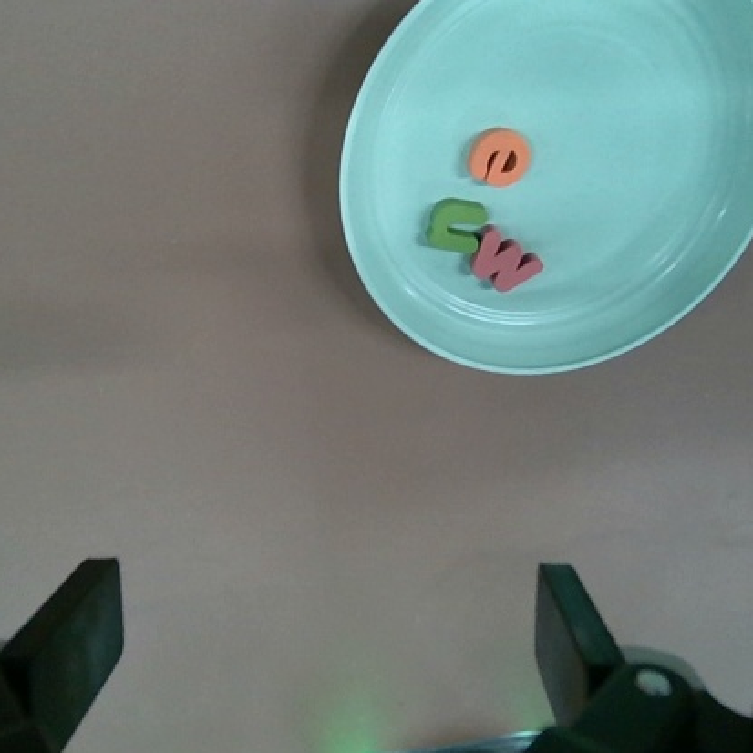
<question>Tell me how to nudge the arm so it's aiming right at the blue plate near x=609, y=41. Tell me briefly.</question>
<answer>I'd say 4.3in right and 6.4in up.</answer>
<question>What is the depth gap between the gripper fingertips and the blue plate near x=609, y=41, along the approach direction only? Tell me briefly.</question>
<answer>Still 5.9in.</answer>
